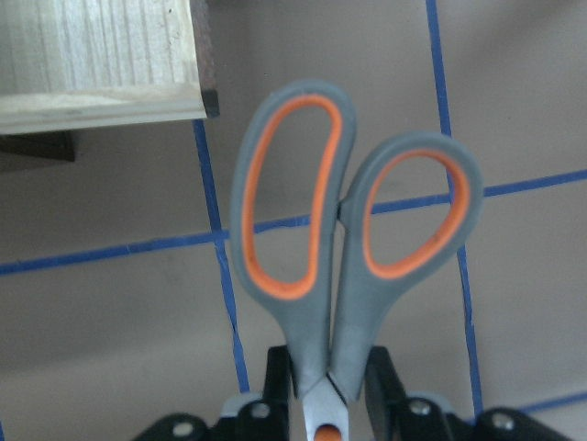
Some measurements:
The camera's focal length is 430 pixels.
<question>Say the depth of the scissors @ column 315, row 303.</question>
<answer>14 cm</answer>
